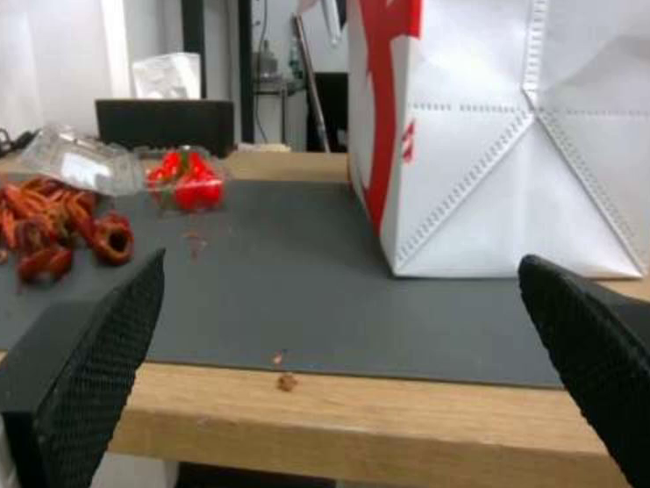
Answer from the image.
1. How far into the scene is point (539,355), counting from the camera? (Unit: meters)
0.243 m.
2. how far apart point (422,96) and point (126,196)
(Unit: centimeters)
35.6 cm.
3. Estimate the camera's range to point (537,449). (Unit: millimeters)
182 mm.
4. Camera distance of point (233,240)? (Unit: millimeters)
397 mm.
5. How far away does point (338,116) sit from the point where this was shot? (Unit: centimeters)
268.9 cm.
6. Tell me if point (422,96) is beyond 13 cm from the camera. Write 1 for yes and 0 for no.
1
